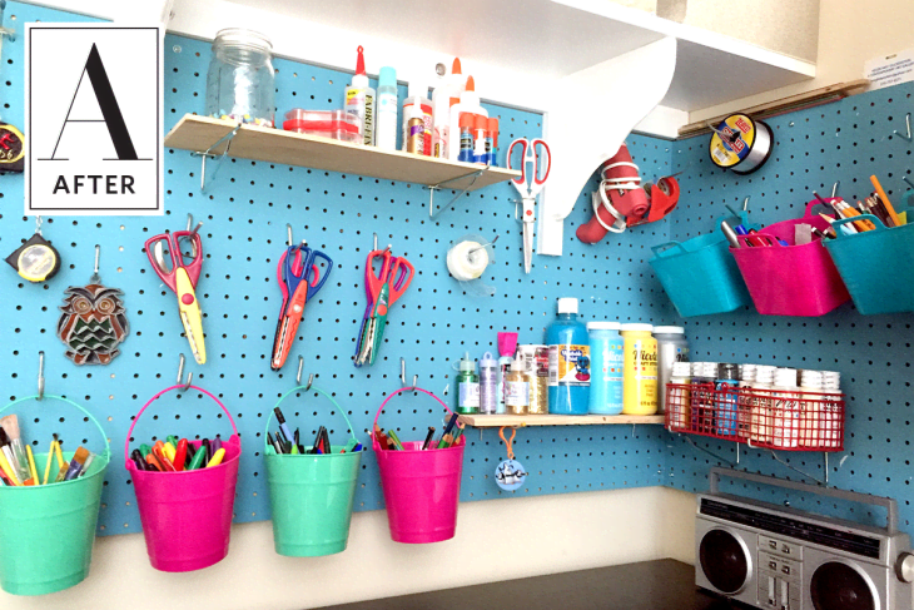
true distance the pinking shears at <182, 279> to the red wire basket at <758, 416>: 0.80 m.
nearer item, the plastic storage bin at <791, 272> vs the pink bucket at <187, 505>: The pink bucket.
the red wire basket at <758, 416> distance to camera: 1.41 m.
viewer distance to pixel <420, 289>: 1.51 m.
the hanging ornament at <93, 321> distance to camera: 1.29 m.
the green bucket at <312, 496> range from camera: 1.29 m.
the pinking shears at <182, 279> distance to camera: 1.30 m.
